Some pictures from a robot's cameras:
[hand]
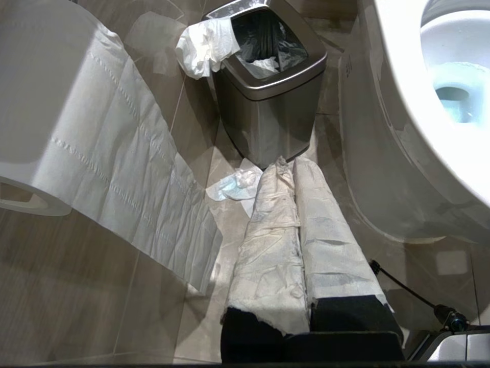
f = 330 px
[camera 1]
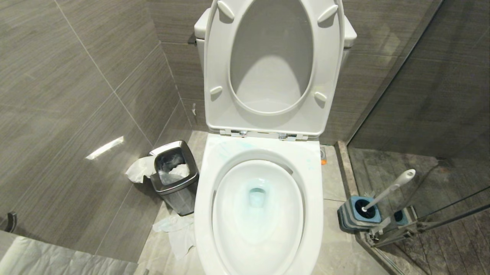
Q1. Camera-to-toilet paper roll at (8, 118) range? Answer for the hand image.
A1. About 15.7 cm

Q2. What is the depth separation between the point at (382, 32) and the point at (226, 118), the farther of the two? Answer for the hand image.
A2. About 29.2 cm

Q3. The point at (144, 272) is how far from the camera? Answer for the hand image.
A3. About 50.5 cm

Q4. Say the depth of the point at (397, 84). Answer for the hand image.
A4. About 39.8 cm

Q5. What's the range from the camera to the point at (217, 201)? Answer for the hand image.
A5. About 81.6 cm

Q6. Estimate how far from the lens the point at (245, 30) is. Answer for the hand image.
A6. About 68.4 cm

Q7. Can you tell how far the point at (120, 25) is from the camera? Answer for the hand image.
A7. About 39.9 cm

